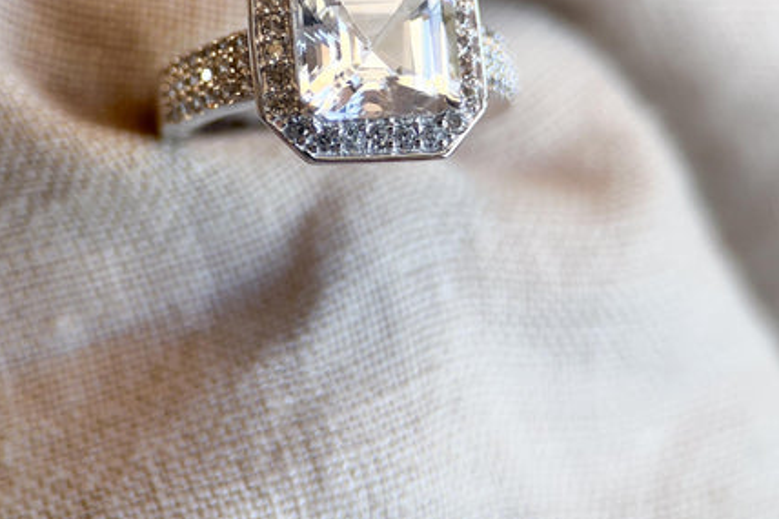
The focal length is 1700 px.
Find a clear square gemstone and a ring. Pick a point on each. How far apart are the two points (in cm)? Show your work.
Clear square gemstone: pixel (375, 39), depth: about 9.1 cm
Ring: pixel (352, 55), depth: about 9.1 cm
Difference in the image plane: about 0.2 cm
Depth difference = 9.1 - 9.1 = 0.0 cm
Total distance = sqrt(difference in the image plane^2 + depth difference^2) = sqrt(0.2^2 + 0.0^2) = 0.2 cm
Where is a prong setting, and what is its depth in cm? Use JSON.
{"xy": [375, 113], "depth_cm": 9.0}
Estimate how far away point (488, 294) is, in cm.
9.3
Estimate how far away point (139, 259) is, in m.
0.090
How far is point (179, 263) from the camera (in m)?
0.091
